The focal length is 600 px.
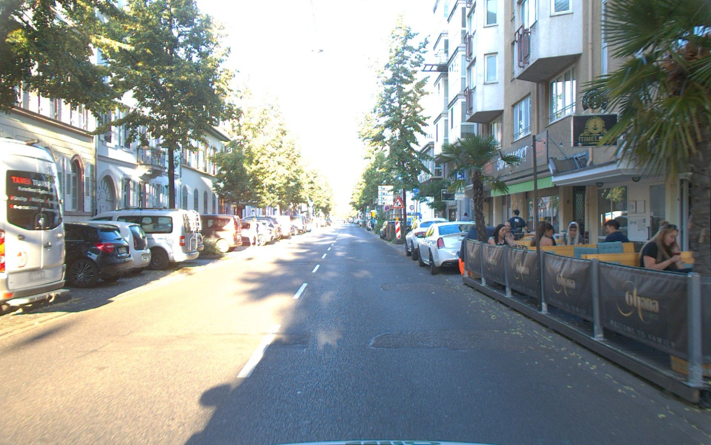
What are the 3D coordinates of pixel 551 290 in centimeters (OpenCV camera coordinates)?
(274, 98, 864)

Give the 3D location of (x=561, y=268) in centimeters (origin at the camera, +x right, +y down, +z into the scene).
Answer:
(269, 64, 806)

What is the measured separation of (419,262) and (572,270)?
1532 cm

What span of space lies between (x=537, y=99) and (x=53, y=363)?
2129 cm

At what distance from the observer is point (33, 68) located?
1284 cm

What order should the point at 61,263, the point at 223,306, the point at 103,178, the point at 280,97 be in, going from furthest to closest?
the point at 280,97 → the point at 103,178 → the point at 223,306 → the point at 61,263

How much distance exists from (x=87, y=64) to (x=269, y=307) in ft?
25.9

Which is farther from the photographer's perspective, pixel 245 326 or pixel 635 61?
pixel 245 326

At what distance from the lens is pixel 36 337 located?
8.12 metres

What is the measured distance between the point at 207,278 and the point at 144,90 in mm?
11949

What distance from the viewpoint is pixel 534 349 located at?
7261 mm

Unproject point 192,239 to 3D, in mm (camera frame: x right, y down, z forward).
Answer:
(-5422, 631, 19168)

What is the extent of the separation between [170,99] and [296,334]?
69.0ft

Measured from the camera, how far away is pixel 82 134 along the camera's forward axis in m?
26.8

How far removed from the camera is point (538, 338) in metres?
7.90

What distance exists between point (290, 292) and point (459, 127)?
25.6 m

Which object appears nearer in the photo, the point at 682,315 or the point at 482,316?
the point at 682,315

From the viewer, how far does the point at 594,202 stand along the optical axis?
18.5m

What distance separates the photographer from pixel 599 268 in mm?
6921

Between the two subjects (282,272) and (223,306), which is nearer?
(223,306)

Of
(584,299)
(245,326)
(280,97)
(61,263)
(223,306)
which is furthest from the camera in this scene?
(280,97)

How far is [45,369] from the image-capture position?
633 cm

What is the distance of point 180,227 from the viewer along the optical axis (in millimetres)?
18800
